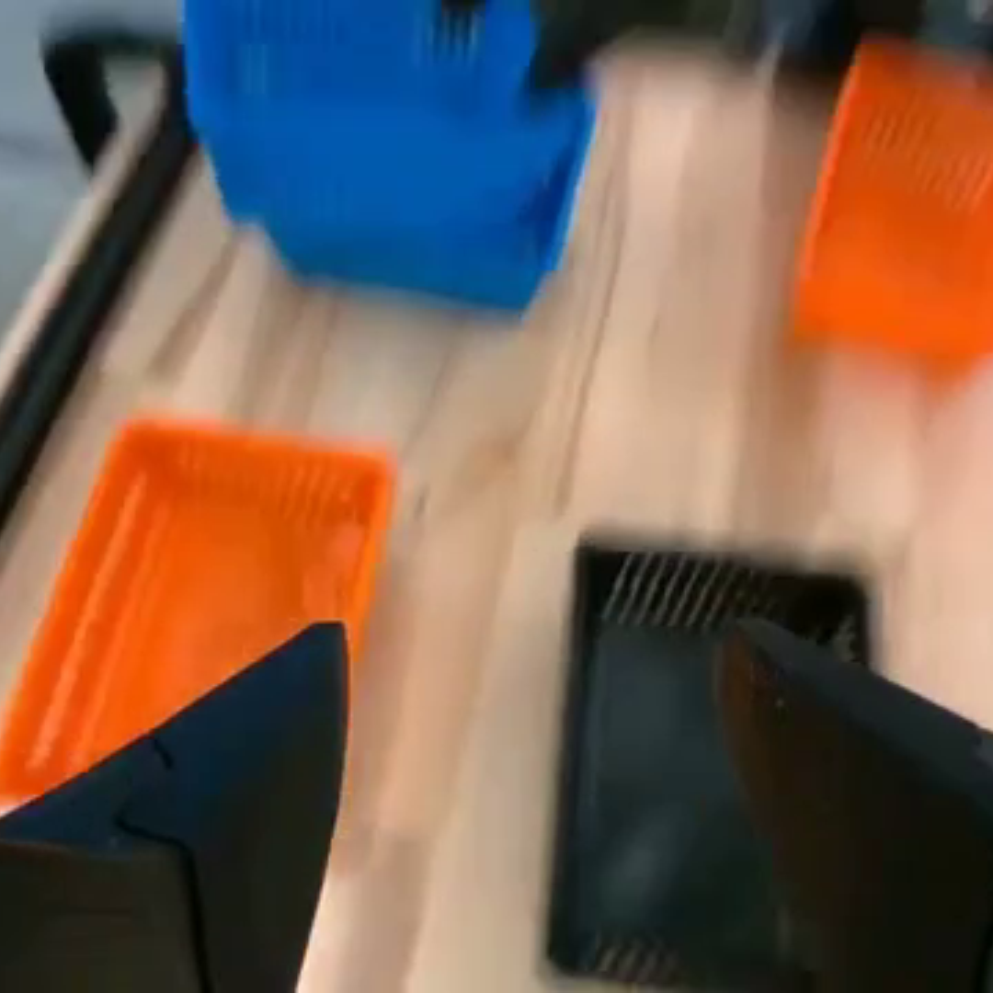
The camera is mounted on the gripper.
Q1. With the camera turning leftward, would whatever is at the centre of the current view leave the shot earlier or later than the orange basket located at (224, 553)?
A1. earlier

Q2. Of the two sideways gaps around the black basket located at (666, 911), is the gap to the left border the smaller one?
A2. no

